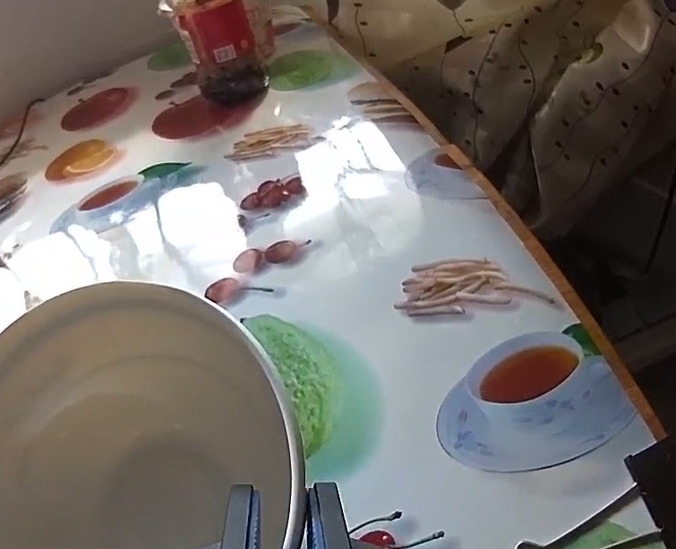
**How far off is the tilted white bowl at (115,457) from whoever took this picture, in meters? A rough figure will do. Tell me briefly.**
Looks like 0.15 meters.

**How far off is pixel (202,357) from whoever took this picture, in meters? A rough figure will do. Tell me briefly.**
Looks like 0.14 meters.

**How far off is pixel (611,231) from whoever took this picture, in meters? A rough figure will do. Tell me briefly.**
Looks like 0.61 meters.

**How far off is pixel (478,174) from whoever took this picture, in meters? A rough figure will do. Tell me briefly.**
Looks like 0.35 meters.

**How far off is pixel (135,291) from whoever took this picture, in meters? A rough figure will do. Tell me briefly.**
Looks like 0.14 meters.

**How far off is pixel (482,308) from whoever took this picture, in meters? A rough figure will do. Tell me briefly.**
Looks like 0.28 meters.

